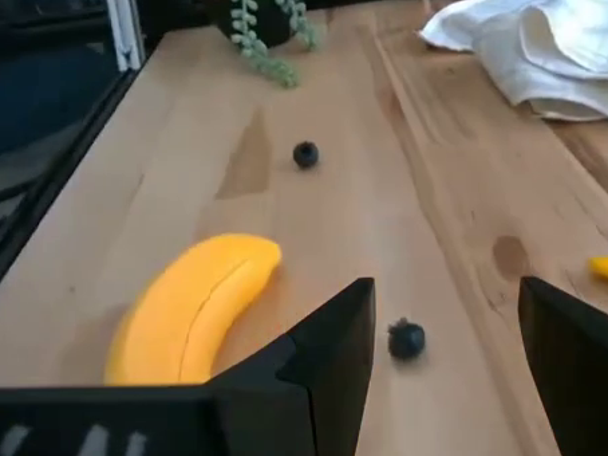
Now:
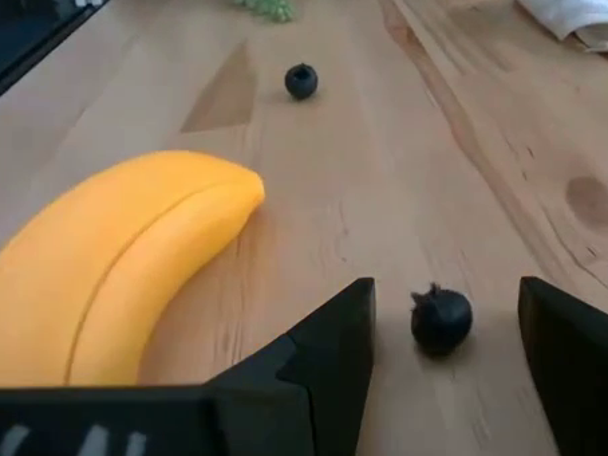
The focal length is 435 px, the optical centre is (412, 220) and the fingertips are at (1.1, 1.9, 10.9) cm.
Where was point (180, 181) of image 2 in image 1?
[226, 258]
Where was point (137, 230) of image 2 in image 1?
[205, 295]
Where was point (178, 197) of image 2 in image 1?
[226, 272]
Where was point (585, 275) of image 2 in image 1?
[495, 315]
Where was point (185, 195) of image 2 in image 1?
[230, 270]
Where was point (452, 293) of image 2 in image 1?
[414, 325]
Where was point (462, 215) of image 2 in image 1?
[419, 269]
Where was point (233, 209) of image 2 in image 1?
[261, 272]
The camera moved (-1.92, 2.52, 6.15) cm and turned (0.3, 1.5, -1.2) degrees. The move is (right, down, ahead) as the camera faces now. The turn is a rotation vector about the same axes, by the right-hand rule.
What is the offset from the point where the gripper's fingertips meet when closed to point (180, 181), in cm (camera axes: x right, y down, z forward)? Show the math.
Same point in image 1: (226, 258)
Lens distortion: small
Corrected for the turn = (226, 258) rotated by (-0.3, -1.5, 1.2) degrees = (211, 257)
Parallax in y = 257 − 181 = 76 px
Pixels from centre = 257 − 220 = 37 px
Depth = (focal length × move down − pixels from centre × move ahead) ÷ parallax = (435 × 2.52 − 37 × 6.15) ÷ 76 = (1096.2 − 227.55) ÷ 76 = 868.65 ÷ 76 = 11.4 cm
Right of the camera = (x − centre x) × depth ÷ focal length = (180 − 412) × 11.4 ÷ 435 = -6.1 cm
Down from the camera = (y − centre y) × depth ÷ focal length = (181 − 220) × 11.4 ÷ 435 = -1.0 cm
From the fingertips = (right, down, depth) − fingertips = (-6.1, -1.0, 11.4) − (1.1, 1.9, 10.9) = (-7.2, -2.9, 0.5) cm
Between the fingers? no
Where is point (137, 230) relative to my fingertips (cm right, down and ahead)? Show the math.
Same point in image 1: (205, 295)
Lens distortion: small
Corrected for the turn = (205, 295) rotated by (-0.3, -1.5, 1.2) degrees = (189, 294)
Parallax in y = 294 − 230 = 64 px
Pixels from centre = 294 − 220 = 74 px
Depth = (focal length × move down − pixels from centre × move ahead) ÷ parallax = (435 × 2.52 − 74 × 6.15) ÷ 64 = (1096.2 − 455.1) ÷ 64 = 641.1 ÷ 64 = 10.0 cm
Right of the camera = (x − centre x) × depth ÷ focal length = (137 − 412) × 10.0 ÷ 435 = -6.3 cm
Down from the camera = (y − centre y) × depth ÷ focal length = (230 − 220) × 10.0 ÷ 435 = 0.2 cm
From the fingertips = (right, down, depth) − fingertips = (-6.3, 0.2, 10.0) − (1.1, 1.9, 10.9) = (-7.4, -1.7, -0.9) cm
Between the fingers? no
